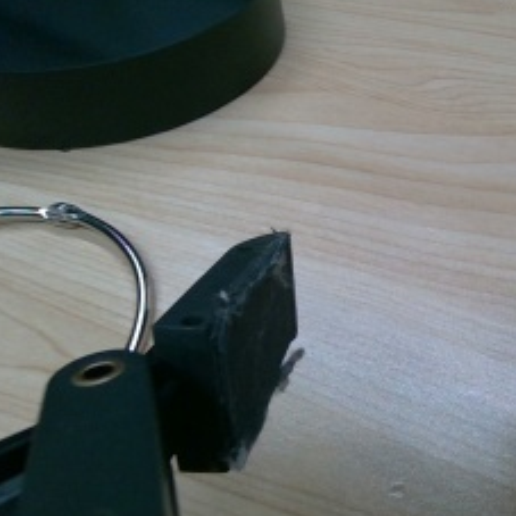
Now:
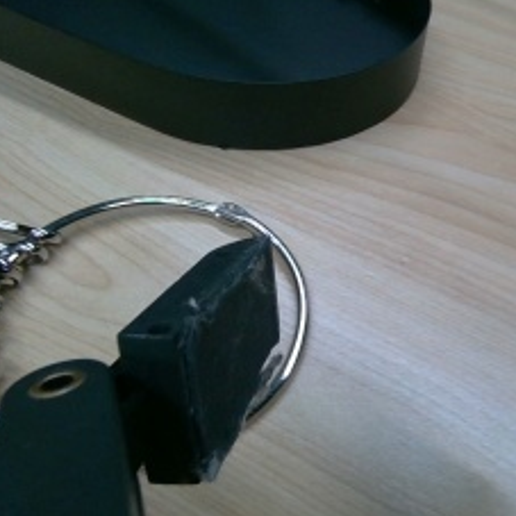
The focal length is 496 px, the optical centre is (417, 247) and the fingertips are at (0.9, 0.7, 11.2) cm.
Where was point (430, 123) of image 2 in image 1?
[297, 88]
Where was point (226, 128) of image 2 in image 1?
[64, 125]
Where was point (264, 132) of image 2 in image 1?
[110, 123]
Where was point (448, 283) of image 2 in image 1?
[312, 244]
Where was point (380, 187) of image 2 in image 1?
[239, 160]
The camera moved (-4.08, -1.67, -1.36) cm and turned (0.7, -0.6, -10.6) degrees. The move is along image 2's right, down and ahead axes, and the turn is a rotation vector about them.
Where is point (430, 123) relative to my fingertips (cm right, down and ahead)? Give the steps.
Same point in image 1: (297, 88)
Lens distortion: small
Without the rotation = (297, 88) rotated by (-0.7, 0.6, 10.6) degrees = (333, 76)
Shift in x = 333 - 430 = -97 px
Pixels from centre = 333 - 417 = -84 px
Depth = (focal length * move right - pixels from centre * move ahead) / shift = (496 * (-4.08) - (-84) * (-1.36)) / (-97) = (-2023.68 - 114.24) / (-97) = -2137.92 / (-97) = 22.0 cm
Right of the camera = (x - centre x) * depth / focal length = (430 - 417) * 22.0 / 496 = 0.6 cm
Down from the camera = (y - centre y) * depth / focal length = (123 - 247) * 22.0 / 496 = -5.5 cm
Offset = (right, down, depth) - fingertips = (0.6, -5.5, 22.0) - (0.9, 0.7, 11.2) = (-0.3, -6.2, 10.8) cm
Between the fingers? no
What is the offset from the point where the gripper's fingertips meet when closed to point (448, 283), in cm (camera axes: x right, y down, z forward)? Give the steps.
Same point in image 1: (312, 244)
Lens distortion: small
Without the rotation = (312, 244) rotated by (-0.7, 0.6, 10.6) degrees = (319, 231)
Shift in x = 319 - 448 = -129 px
Pixels from centre = 319 - 417 = -98 px
Depth = (focal length * move right - pixels from centre * move ahead) / shift = (496 * (-4.08) - (-98) * (-1.36)) / (-129) = (-2023.68 - 133.28) / (-129) = -2156.96 / (-129) = 16.7 cm
Right of the camera = (x - centre x) * depth / focal length = (448 - 417) * 16.7 / 496 = 1.0 cm
Down from the camera = (y - centre y) * depth / focal length = (283 - 247) * 16.7 / 496 = 1.2 cm
Offset = (right, down, depth) - fingertips = (1.0, 1.2, 16.7) - (0.9, 0.7, 11.2) = (0.1, 0.5, 5.5) cm
Between the fingers? no
